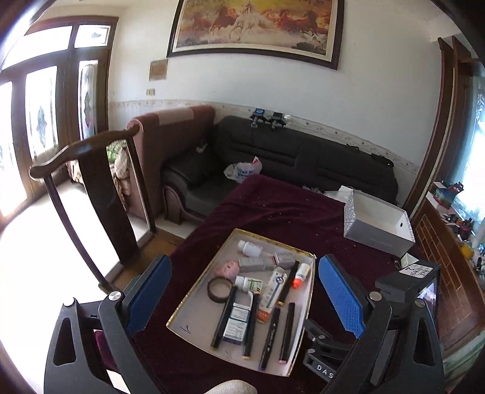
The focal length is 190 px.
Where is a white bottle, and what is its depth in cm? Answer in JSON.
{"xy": [248, 249], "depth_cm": 44.7}
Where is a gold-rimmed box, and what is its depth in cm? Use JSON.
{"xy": [194, 320], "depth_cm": 30.2}
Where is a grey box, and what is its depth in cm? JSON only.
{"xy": [366, 215], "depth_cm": 65.5}
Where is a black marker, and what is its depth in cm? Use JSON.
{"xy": [273, 325], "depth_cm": 30.7}
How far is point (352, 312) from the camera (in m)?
0.064
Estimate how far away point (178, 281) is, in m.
0.365
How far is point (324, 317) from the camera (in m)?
0.337
